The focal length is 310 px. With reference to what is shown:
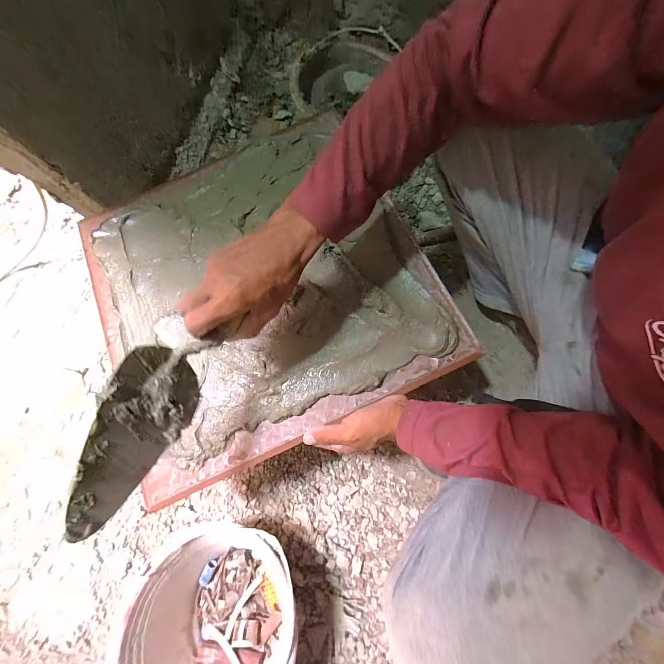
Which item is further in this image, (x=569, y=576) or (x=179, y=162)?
(x=179, y=162)

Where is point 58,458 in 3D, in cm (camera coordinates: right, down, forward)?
(-56.0, 26.0, 63.8)

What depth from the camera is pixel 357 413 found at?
0.384 m

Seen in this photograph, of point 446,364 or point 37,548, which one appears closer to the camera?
point 446,364

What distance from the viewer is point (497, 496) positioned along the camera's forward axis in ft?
1.031

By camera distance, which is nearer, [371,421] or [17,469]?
[371,421]

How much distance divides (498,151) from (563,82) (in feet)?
0.334

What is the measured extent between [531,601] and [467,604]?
53 mm

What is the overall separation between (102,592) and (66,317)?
1.792 feet

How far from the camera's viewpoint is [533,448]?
1.033 ft

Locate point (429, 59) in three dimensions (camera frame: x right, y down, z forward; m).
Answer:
(0.084, -0.234, 0.268)

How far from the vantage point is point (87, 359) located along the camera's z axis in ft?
2.212

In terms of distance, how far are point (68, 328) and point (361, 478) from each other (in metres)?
0.708

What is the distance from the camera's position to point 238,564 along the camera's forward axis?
0.535 m

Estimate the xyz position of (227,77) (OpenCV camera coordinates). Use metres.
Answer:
(-0.272, -0.662, 0.810)

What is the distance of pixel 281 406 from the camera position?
0.414m

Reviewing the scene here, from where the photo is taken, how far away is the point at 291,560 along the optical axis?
0.555m

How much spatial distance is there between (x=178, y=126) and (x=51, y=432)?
0.729m

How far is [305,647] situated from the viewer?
1.755 ft

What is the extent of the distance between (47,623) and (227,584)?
0.999 feet

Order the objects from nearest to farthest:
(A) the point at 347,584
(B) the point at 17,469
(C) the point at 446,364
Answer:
1. (C) the point at 446,364
2. (A) the point at 347,584
3. (B) the point at 17,469

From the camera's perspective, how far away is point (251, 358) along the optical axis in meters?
0.443

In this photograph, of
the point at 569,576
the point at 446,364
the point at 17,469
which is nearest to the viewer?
the point at 569,576
